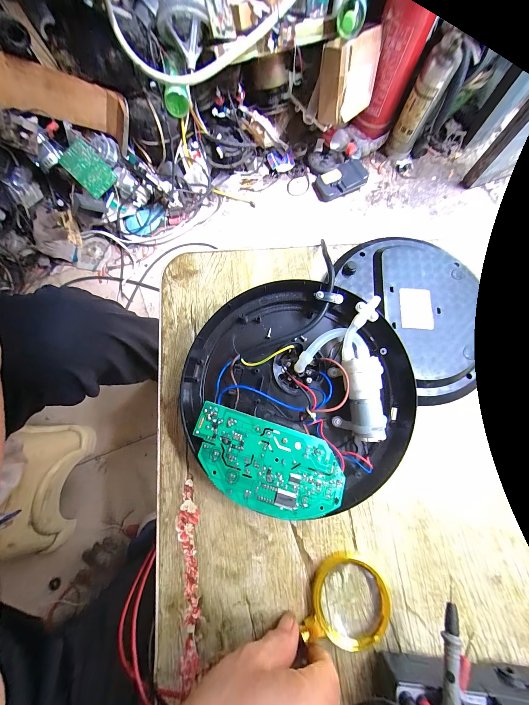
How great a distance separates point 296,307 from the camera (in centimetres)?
28.1

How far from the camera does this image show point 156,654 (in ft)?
0.755

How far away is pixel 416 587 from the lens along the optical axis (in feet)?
0.825

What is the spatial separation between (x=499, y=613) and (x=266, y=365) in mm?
321

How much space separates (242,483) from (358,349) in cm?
16.9

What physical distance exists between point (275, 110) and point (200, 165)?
0.299 m

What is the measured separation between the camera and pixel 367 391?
24.0 cm

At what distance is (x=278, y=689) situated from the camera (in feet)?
0.524

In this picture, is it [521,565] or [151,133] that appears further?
[151,133]

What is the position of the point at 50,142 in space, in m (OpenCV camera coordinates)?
(-0.593, -0.583, 0.726)

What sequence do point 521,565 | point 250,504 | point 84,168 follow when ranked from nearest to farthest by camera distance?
1. point 250,504
2. point 521,565
3. point 84,168

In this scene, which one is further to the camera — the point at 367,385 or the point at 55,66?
the point at 55,66

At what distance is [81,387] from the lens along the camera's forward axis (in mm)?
308

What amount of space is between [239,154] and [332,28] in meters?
0.379

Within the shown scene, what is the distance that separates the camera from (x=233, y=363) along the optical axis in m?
0.258

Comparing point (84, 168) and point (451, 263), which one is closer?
point (451, 263)

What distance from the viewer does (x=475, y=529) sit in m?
0.268

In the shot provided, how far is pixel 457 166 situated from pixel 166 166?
1.077 metres

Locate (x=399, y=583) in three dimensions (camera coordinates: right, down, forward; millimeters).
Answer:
(130, 222, 252)

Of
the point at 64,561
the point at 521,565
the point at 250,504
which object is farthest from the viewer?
the point at 64,561

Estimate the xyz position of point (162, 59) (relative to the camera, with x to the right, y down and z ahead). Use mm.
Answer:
(-266, -766, 685)

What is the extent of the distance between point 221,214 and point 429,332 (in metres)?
0.829

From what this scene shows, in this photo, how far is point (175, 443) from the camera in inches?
10.94
